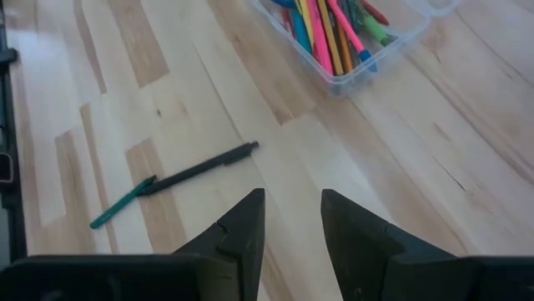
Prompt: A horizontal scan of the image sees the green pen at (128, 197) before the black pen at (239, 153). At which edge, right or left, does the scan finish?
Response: right

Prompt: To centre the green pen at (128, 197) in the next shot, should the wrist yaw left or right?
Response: left

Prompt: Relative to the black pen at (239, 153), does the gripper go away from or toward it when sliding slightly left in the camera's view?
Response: toward

